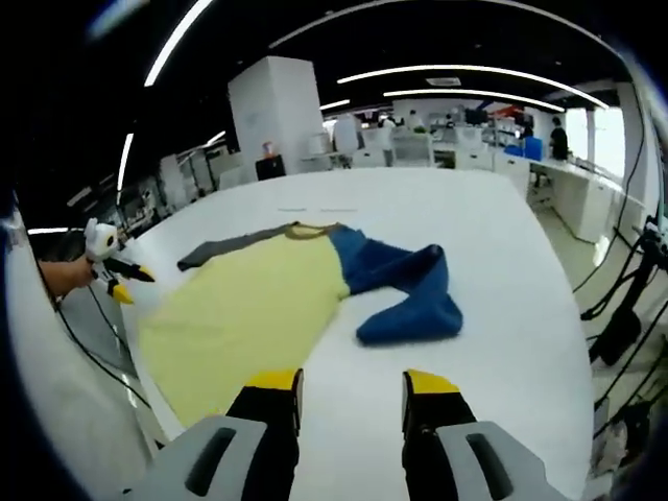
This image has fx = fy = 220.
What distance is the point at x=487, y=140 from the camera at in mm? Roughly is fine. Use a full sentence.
The estimated depth of the point at x=487, y=140 from the camera is 4011mm.
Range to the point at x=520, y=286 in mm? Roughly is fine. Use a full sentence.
In camera coordinates, the point at x=520, y=286 has a depth of 225mm.
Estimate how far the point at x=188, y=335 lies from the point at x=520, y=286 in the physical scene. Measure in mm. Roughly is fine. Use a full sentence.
Measured point to point, the point at x=520, y=286 and the point at x=188, y=335 are 472mm apart.
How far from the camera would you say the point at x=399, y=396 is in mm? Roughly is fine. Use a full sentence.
The estimated depth of the point at x=399, y=396 from the camera is 163mm.
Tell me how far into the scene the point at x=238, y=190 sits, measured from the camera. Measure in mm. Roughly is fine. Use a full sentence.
The camera is separated from the point at x=238, y=190 by 1254mm.
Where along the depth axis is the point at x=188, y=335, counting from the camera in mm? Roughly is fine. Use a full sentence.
In camera coordinates, the point at x=188, y=335 has a depth of 258mm.
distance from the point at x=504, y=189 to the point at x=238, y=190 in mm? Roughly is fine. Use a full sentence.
The estimated distance from the point at x=238, y=190 to the point at x=504, y=189 is 1402mm.
